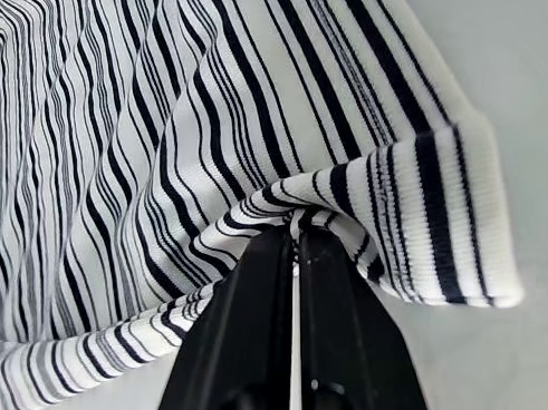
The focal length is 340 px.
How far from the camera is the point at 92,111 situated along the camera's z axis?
20.7cm

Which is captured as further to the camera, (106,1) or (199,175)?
(106,1)

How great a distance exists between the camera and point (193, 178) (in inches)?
5.12

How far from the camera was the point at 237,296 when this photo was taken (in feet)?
0.214

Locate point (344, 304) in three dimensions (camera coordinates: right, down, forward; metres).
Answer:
(0.013, 0.019, 0.061)

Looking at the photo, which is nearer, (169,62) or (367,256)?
(367,256)

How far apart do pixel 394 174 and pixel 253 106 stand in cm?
6.5

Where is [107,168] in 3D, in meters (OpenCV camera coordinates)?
(-0.084, -0.018, 0.183)

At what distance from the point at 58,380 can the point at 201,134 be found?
12.1 centimetres

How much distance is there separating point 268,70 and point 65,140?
6.26 inches

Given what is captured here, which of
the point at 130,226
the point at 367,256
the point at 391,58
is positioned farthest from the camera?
the point at 130,226

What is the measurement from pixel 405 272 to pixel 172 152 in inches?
4.18

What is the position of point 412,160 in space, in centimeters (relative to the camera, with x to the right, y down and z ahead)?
(3.4, -1.1, 8.2)

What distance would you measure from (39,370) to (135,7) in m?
0.189

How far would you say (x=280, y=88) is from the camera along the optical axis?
0.405ft

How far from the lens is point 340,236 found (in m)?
0.073

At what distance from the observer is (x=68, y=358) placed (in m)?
0.144

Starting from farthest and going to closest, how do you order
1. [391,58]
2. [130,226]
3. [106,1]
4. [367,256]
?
[106,1] → [130,226] → [391,58] → [367,256]

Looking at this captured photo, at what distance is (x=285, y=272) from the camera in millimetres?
71

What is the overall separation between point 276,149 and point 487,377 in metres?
0.090

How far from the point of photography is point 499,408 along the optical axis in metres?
0.082

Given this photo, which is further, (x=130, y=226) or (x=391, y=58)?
(x=130, y=226)

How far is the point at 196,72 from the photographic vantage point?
0.152 metres
